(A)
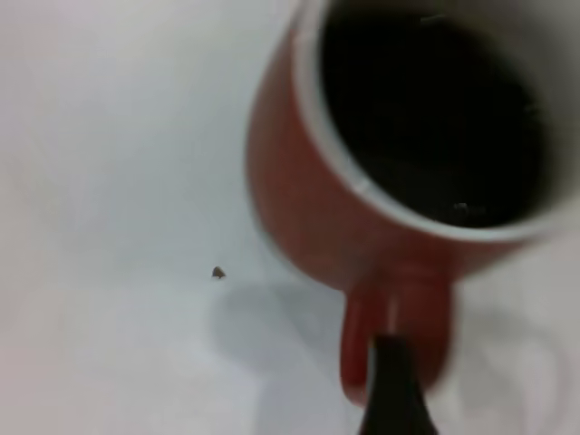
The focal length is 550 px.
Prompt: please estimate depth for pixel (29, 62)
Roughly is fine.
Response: Its depth is about 221 mm.

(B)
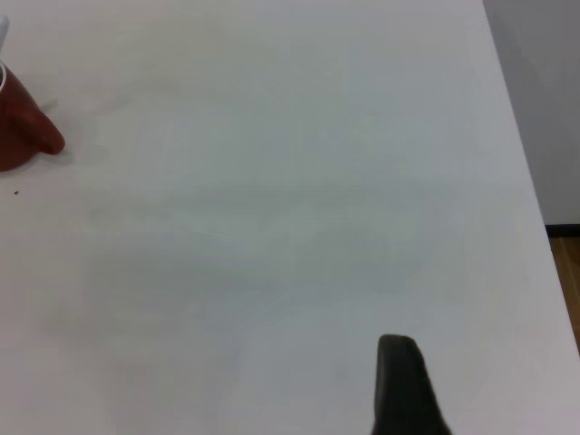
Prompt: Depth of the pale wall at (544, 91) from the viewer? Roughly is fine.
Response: I'd estimate 793 mm.

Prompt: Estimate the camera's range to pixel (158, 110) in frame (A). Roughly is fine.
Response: The depth is 224 mm.

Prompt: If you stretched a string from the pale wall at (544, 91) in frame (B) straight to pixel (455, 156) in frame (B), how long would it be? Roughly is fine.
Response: Best guess: 419 mm.

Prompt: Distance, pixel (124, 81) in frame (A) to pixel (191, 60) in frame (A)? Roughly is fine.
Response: Estimated: 29 mm.

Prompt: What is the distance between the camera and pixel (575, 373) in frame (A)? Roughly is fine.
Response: Close to 225 mm.

